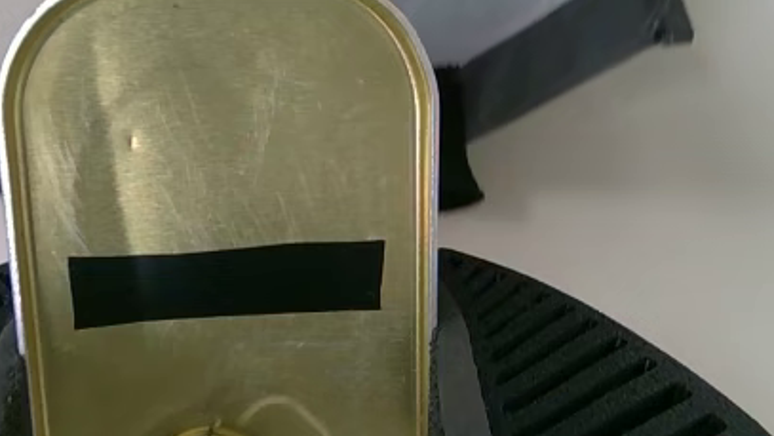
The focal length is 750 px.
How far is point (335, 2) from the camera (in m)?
0.096
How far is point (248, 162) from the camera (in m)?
0.097
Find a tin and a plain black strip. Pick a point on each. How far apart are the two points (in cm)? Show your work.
Tin: at (215, 134), depth: about 9.7 cm
Plain black strip: at (291, 277), depth: about 9.9 cm
Gap in the image plane: about 2.1 cm
Depth gap = 9.9 - 9.7 = 0.2 cm
Straight-line distance = sqrt(gap in the image plane^2 + depth gap^2) = sqrt(2.1^2 + 0.2^2) = 2.1 cm
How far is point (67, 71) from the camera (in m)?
0.094
